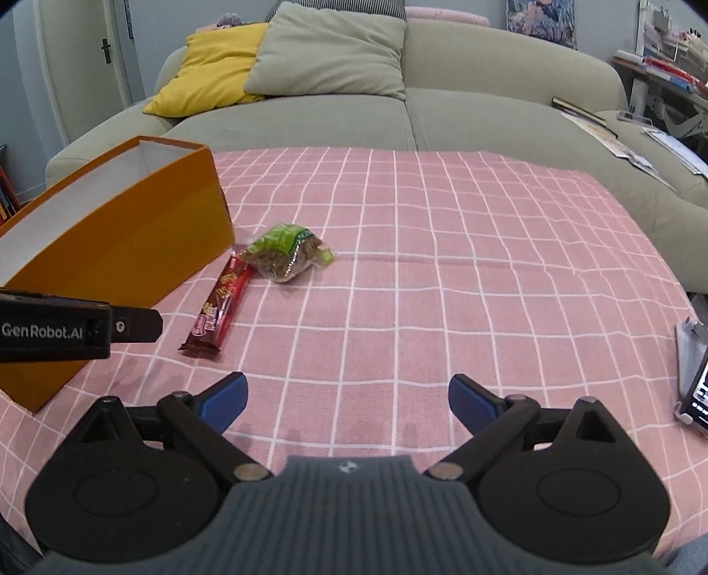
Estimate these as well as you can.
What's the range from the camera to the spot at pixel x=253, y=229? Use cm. 35.4 cm
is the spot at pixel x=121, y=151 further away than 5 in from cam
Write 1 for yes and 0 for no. 1
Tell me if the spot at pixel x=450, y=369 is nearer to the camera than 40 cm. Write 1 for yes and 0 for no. 1
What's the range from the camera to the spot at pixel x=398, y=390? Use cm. 21.5 cm
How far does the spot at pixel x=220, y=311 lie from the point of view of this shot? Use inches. 10.0 in
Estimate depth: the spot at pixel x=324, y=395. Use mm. 218 mm
